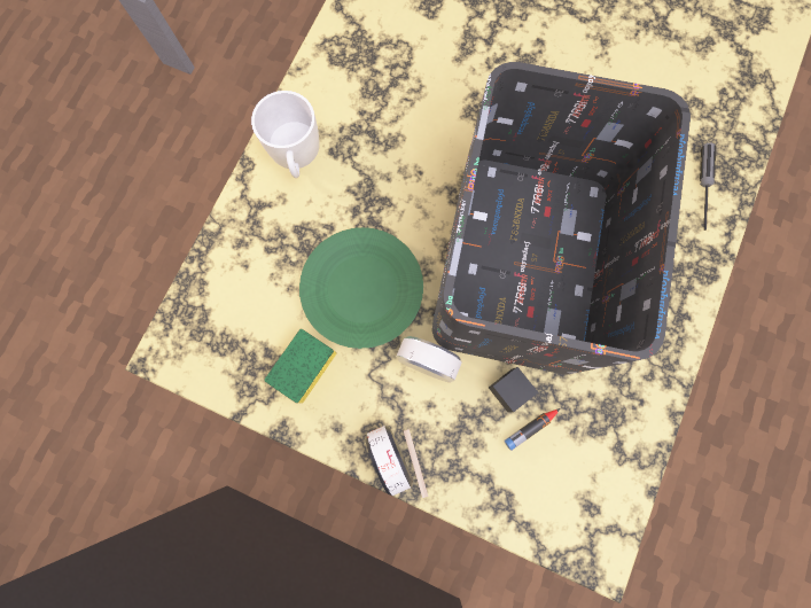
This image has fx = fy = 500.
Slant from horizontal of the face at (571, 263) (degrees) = 0
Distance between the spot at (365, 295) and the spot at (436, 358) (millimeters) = 162
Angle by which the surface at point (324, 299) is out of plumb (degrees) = 67
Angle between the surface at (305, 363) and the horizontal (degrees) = 0
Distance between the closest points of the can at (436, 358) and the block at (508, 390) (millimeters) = 50
